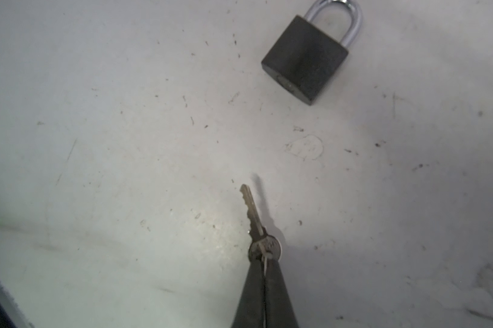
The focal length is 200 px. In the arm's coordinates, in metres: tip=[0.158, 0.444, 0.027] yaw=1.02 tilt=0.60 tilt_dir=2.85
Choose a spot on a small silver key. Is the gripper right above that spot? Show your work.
Small silver key: pixel (251, 211)
Where the gripper would land: (263, 264)
Offset right in the picture ≈ -0.006 m
Offset up in the picture ≈ 0.025 m
Picture right, in the arm's axes = (cos(yaw), sin(yaw)) = (cos(1.02), sin(1.02)) = (0.523, 0.852)
Picture up, in the arm's axes = (-sin(yaw), cos(yaw)) = (-0.852, 0.523)
Move = offset right · picture right + offset up · picture up = -0.006 · (0.523, 0.852) + 0.025 · (-0.852, 0.523) = (-0.024, 0.008) m
Target = tip + move = (0.158, 0.444) + (-0.024, 0.008) = (0.134, 0.452) m
Distance to move = √((-0.024)² + 0.008²) = 0.025 m
Lined up (within 0.02 m)? 0.025 ≥ 0.02, so no
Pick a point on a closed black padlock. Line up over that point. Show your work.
Closed black padlock: pixel (305, 61)
Where the gripper would land: (263, 264)
Offset right in the picture ≈ 0.023 m
Offset up in the picture ≈ 0.091 m
Picture right, in the arm's axes = (cos(yaw), sin(yaw)) = (cos(1.02), sin(1.02)) = (0.523, 0.852)
Picture up, in the arm's axes = (-sin(yaw), cos(yaw)) = (-0.852, 0.523)
Move = offset right · picture right + offset up · picture up = 0.023 · (0.523, 0.852) + 0.091 · (-0.852, 0.523) = (-0.066, 0.067) m
Target = tip + move = (0.158, 0.444) + (-0.066, 0.067) = (0.092, 0.511) m
Distance to move = √((-0.066)² + 0.067²) = 0.094 m
Lined up before the move (within 0.02 m)? 0.094 ≥ 0.02, so no
